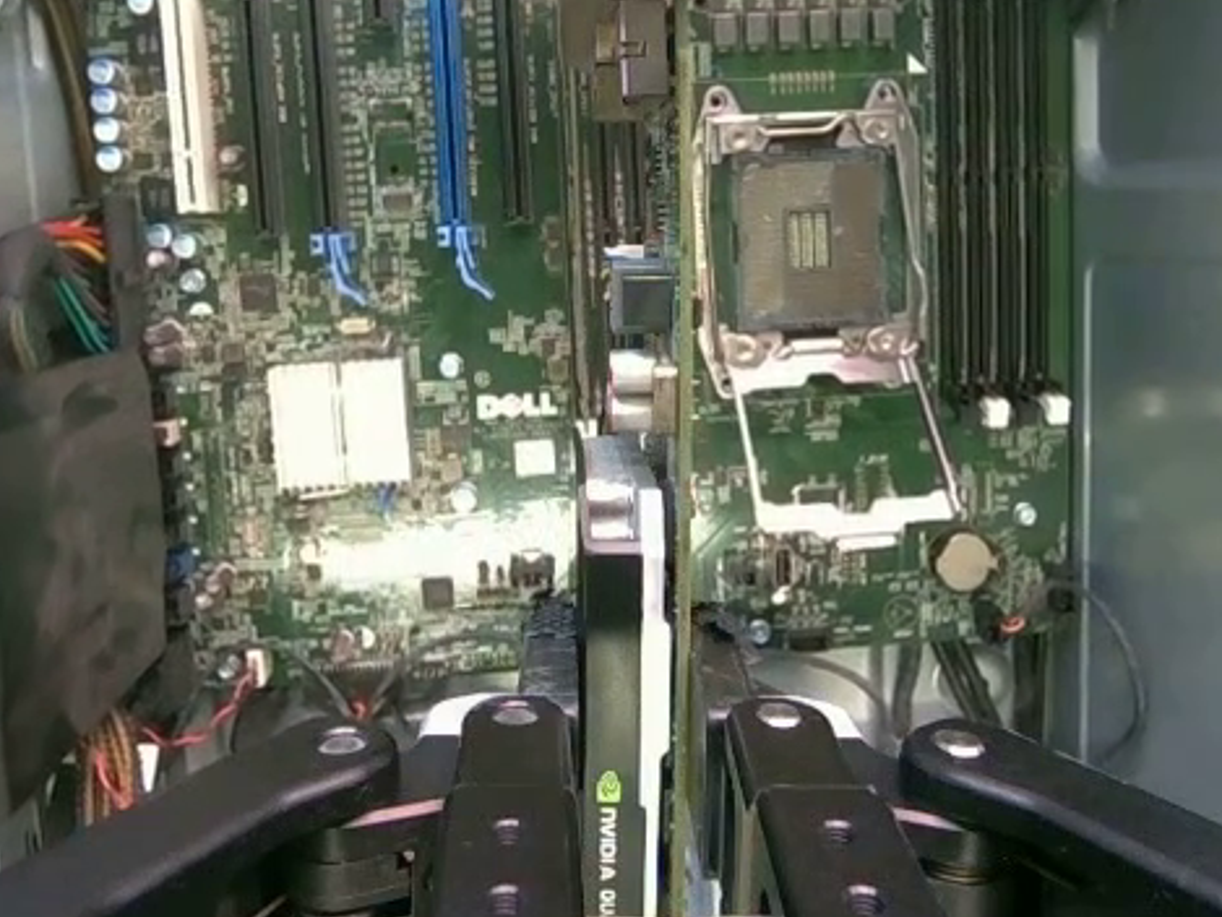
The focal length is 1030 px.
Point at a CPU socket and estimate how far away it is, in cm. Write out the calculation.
Pixel: (809, 194)
Edge pixels: (804, 114), (816, 374)
Size in pixels = sqrt((816 - 804)**2 + (374 - 114)**2) = 260 px
Real size ~ 8.5 cm
Distance = focal length * real size / size in pixels = 1030 * 8.5 / 260 = 33.7 cm
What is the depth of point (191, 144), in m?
0.319
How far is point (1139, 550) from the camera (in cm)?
31.8
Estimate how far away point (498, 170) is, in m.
0.334
